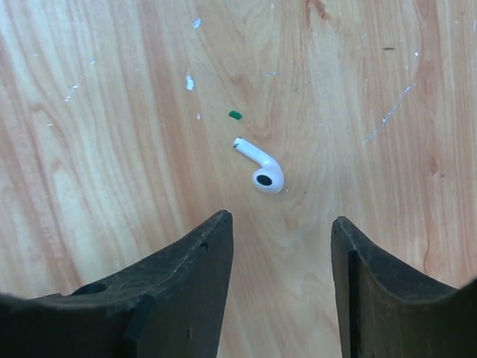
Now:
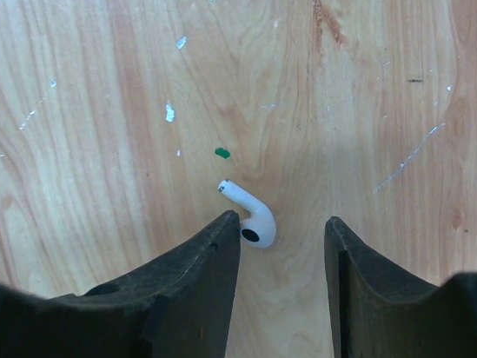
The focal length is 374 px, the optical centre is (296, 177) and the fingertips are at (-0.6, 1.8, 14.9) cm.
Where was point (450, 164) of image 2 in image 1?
[423, 118]
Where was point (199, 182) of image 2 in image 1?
[217, 141]
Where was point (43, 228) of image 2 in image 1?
[86, 188]
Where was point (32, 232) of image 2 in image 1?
[77, 191]
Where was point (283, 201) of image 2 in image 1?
[288, 155]
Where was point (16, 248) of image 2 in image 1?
[64, 207]
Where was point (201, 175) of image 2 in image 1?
[218, 135]
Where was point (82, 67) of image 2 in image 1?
[116, 46]
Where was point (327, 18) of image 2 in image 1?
out of view
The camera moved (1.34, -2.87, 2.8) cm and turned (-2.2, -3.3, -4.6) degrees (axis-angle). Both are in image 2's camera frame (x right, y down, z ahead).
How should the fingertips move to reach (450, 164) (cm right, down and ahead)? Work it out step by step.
Match in image 1: (423, 118)
Lens distortion: small
Without the rotation = (423, 118) rotated by (2.2, 3.3, 4.6) degrees = (453, 113)
Parallax in y = 113 - 164 = -51 px
Pixels from centre = 113 - 177 = -64 px
Depth = (focal length × move down - pixels from centre × move ahead) / parallax = (374 × (-2.87) - (-64) × 2.8) / (-51) = (-1073.38 - (-179.2)) / (-51) = -894.18 / (-51) = 17.5 cm
Right of the camera = (x - centre x) × depth / focal length = (450 - 296) × 17.5 / 374 = 7.2 cm
Down from the camera = (y - centre y) × depth / focal length = (164 - 177) × 17.5 / 374 = -0.6 cm
Offset = (right, down, depth) - fingertips = (7.2, -0.6, 17.5) - (-0.6, 1.8, 14.9) = (7.8, -2.4, 2.6) cm
Would the fingertips close on that exact spot? no
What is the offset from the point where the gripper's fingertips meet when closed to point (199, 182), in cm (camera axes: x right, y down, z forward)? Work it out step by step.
Match in image 1: (217, 141)
Lens distortion: small
Without the rotation = (217, 141) rotated by (2.2, 3.3, 4.6) degrees = (243, 122)
Parallax in y = 122 - 182 = -60 px
Pixels from centre = 122 - 177 = -55 px
Depth = (focal length × move down - pixels from centre × move ahead) / parallax = (374 × (-2.87) - (-55) × 2.8) / (-60) = (-1073.38 - (-154)) / (-60) = -919.38 / (-60) = 15.3 cm
Right of the camera = (x - centre x) × depth / focal length = (199 - 296) × 15.3 / 374 = -4.0 cm
Down from the camera = (y - centre y) × depth / focal length = (182 - 177) × 15.3 / 374 = 0.2 cm
Offset = (right, down, depth) - fingertips = (-4.0, 0.2, 15.3) - (-0.6, 1.8, 14.9) = (-3.4, -1.6, 0.4) cm
Would the fingertips close on that exact spot? maybe
